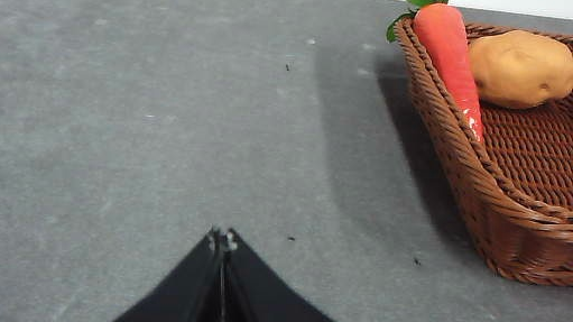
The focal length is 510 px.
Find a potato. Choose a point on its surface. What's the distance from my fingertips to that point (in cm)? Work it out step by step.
Where the fingertips would meet: pixel (222, 246), depth ≈ 13.3 cm
Potato: pixel (521, 70), depth ≈ 40.9 cm
Forward = object depth - fingertip depth = 40.9 - 13.3 = 27.6 cm
Right of the fingertips ≈ 23.9 cm
Down from the fingertips ≈ -8.5 cm
Straight-line distance = √(forward² + right² + down²) = √(27.6² + 23.9² + (-8.5)²) = 37.5 cm
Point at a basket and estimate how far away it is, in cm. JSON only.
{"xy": [517, 237], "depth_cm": 26.0}
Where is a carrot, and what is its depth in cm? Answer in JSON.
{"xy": [440, 29], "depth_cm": 42.4}
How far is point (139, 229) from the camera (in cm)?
29.9
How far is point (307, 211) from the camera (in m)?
0.33
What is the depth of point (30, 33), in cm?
52.1
